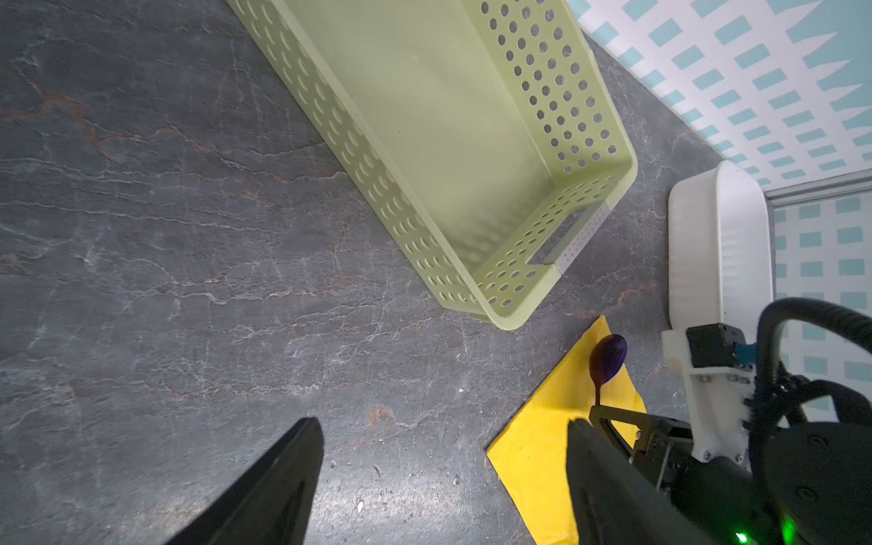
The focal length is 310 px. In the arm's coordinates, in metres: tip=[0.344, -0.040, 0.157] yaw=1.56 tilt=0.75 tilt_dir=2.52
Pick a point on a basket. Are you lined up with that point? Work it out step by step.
Basket: pixel (455, 101)
Where the gripper would land if lowered straight down: (343, 361)
Offset right in the image ≈ 0.091 m
Offset up in the image ≈ 0.214 m
Image right, in the arm's axes = (cos(yaw), sin(yaw)) = (cos(1.56), sin(1.56)) = (0.011, 1.000)
Image up, in the arm's axes = (-sin(yaw), cos(yaw)) = (-1.000, 0.011)
Move = offset right * image right + offset up * image up = 0.091 * (0.011, 1.000) + 0.214 * (-1.000, 0.011) = (-0.213, 0.093) m
Target = tip + move = (0.344, -0.040) + (-0.213, 0.093) = (0.131, 0.053) m
Length of the move = sqrt((-0.213)^2 + 0.093^2) = 0.232 m
Lined up (within 0.02 m)? 0.232 >= 0.02, so no
